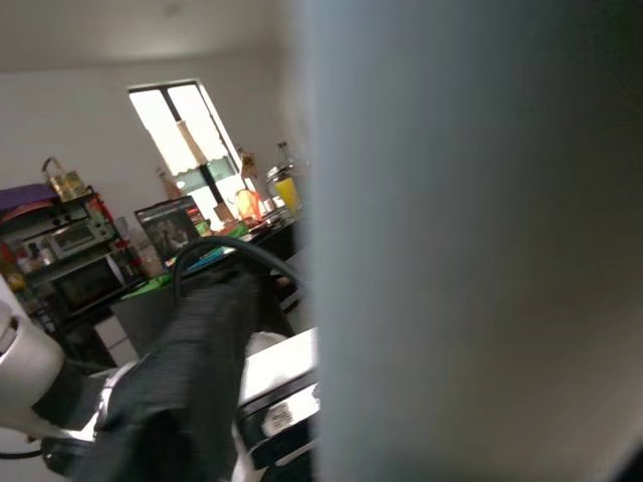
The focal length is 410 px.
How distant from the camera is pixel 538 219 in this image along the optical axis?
0.084 m

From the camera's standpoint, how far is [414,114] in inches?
3.41

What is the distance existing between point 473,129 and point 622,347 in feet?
0.206

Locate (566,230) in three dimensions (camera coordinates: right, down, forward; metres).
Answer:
(0.051, -0.001, 0.084)

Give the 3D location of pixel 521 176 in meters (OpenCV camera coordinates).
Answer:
(0.041, -0.012, 0.082)

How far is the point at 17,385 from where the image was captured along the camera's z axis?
0.909 feet

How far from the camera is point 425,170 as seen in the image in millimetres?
88

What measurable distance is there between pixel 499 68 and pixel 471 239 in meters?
0.035

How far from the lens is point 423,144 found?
0.284 feet

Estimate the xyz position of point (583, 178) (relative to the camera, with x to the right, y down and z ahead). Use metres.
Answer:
(0.053, -0.012, 0.081)

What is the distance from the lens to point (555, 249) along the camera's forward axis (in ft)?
0.280

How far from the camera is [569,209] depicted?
0.272 ft

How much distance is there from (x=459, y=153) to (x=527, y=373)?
55 mm

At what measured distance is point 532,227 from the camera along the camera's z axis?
85 millimetres

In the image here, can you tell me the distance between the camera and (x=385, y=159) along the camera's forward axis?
0.299ft
